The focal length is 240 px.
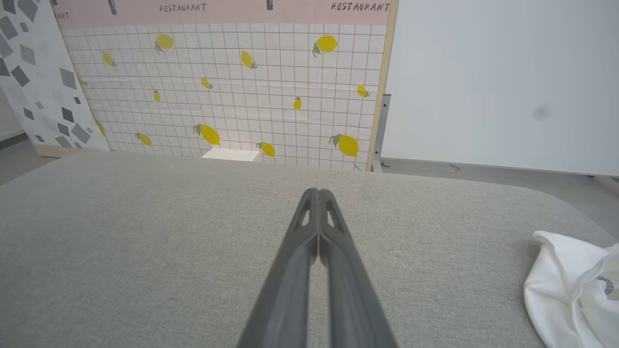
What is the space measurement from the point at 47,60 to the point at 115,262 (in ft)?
4.263

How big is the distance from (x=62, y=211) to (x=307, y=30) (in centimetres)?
77.2

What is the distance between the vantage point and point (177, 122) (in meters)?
1.027

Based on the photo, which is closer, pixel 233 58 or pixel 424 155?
pixel 233 58

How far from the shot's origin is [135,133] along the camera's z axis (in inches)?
43.26

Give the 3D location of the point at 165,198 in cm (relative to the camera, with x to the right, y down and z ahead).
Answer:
(-22.0, 3.9, 36.2)

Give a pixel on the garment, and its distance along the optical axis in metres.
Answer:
(570, 290), 0.213 metres

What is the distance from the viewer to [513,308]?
223 millimetres

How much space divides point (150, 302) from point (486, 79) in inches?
45.78

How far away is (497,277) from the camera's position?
25.2cm

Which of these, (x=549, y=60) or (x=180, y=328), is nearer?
(x=180, y=328)

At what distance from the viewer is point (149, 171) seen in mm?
442

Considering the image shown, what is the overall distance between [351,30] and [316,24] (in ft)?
0.371

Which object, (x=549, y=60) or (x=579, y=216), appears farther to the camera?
(x=549, y=60)

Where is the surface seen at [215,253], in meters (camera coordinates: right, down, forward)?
(-0.108, 0.092, 0.273)

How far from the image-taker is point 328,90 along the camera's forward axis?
0.856 metres

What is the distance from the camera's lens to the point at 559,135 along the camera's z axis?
94.4 centimetres

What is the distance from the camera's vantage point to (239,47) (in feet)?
2.734
